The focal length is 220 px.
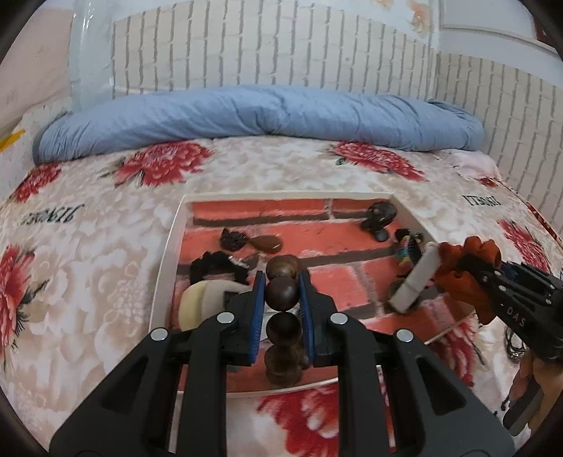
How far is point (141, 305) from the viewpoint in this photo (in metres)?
0.17

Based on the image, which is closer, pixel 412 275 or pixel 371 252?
pixel 412 275

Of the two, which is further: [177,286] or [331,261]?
[331,261]

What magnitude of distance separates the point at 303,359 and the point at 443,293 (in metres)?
0.21

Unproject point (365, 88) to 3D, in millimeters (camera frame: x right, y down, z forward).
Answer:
(444, -717, 931)

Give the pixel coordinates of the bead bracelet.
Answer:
(283, 292)

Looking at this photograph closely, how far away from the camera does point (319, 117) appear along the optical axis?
1.951ft

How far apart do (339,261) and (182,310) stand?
0.18 metres

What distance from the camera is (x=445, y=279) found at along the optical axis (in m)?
0.15

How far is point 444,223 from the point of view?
0.33 meters

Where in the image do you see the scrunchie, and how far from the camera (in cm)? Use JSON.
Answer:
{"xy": [453, 279], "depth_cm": 14.1}

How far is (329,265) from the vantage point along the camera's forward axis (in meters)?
0.24

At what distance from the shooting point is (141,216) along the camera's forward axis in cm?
27.6

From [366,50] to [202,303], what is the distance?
49.42 inches

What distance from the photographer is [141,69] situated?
66.3 centimetres

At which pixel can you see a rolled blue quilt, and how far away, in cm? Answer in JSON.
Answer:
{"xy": [264, 113], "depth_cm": 56.4}

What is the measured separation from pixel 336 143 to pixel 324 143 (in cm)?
5.0

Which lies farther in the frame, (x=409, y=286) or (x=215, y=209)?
(x=215, y=209)

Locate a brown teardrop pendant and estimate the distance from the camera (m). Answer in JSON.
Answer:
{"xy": [269, 243], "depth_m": 0.248}

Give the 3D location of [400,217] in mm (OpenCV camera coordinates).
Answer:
(192, -10, 314)

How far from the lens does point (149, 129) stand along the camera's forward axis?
1.636 ft

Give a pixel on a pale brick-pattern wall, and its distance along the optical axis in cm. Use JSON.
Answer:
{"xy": [282, 46], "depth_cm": 75.1}
